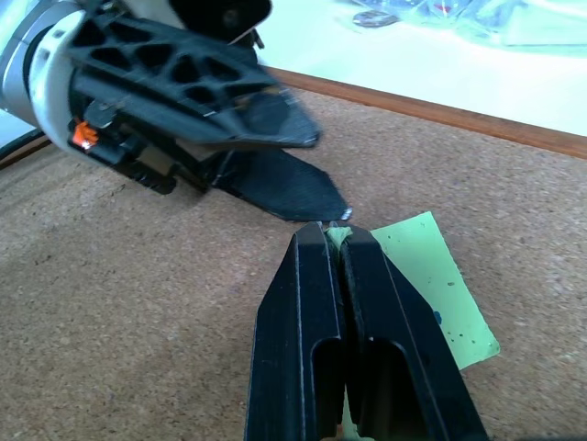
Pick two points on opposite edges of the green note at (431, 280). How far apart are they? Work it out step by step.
Physical span ≈ 6.6 cm
Edges: (400, 221), (474, 363)
Span in the image = √((474 − 400)² + (363 − 221)²) = 160 px
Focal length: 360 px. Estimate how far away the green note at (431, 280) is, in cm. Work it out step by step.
Depth = focal length × physical span ÷ span in the image = 360 × 6.6 ÷ 160 = 14.8 cm
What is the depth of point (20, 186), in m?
0.219
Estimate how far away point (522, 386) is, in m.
0.112
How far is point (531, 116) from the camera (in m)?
0.224
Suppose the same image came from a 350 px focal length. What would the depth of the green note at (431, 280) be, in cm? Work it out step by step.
Depth = focal length × physical span ÷ span in the image = 350 × 6.6 ÷ 160 = 14.4 cm
